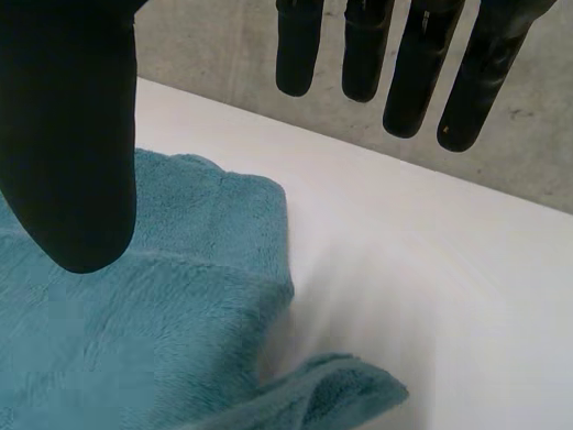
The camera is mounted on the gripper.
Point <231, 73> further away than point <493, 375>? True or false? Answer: true
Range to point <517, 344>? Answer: 38.4 cm
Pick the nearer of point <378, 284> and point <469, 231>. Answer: point <378, 284>
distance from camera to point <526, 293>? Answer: 44.0 cm
